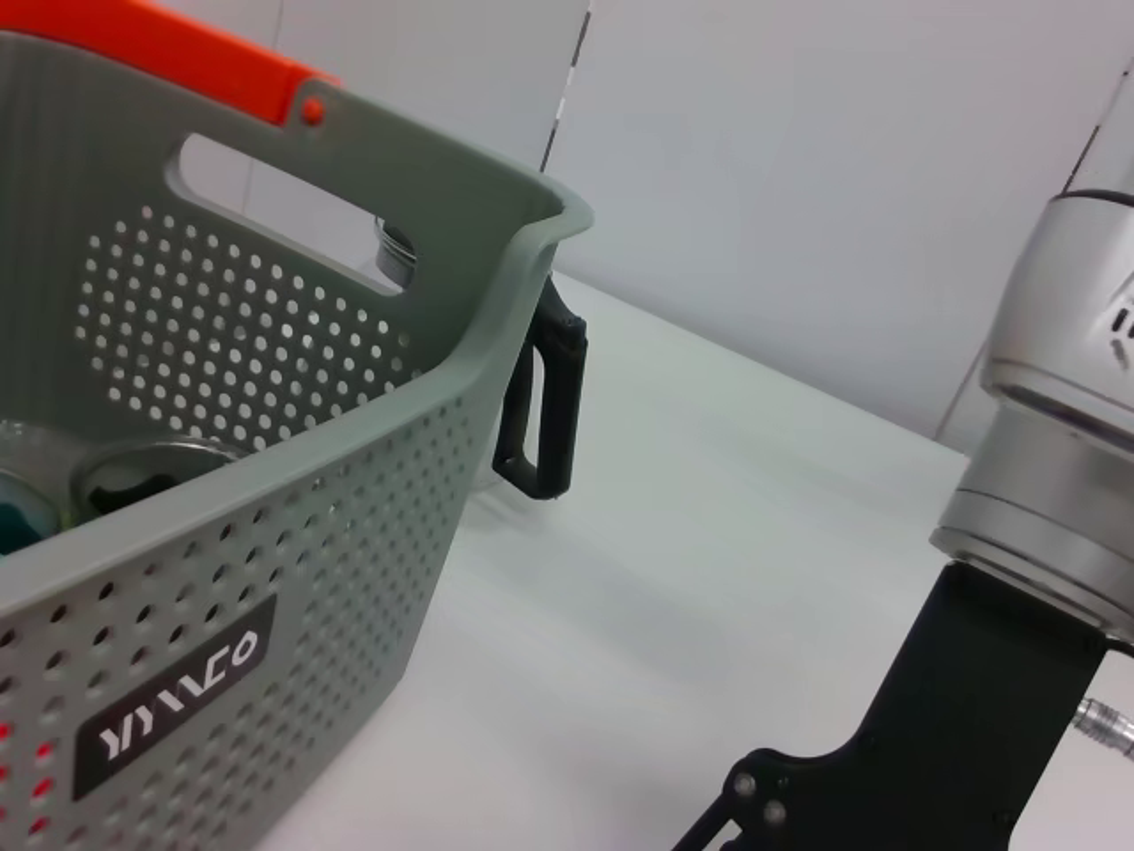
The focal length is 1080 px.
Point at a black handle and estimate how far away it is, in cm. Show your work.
Location: (557, 335)
Opposite edges: (529, 494), (554, 285)
Size in pixels = sqrt((554 - 529)^2 + (494 - 285)^2) = 210 px
Actual size ≈ 10.4 cm
Depth = focal length * actual size / size in pixels = 1080 * 10.4 / 210 = 53.5 cm
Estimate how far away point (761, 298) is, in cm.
91.5
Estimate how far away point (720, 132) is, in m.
0.886
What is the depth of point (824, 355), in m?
0.911
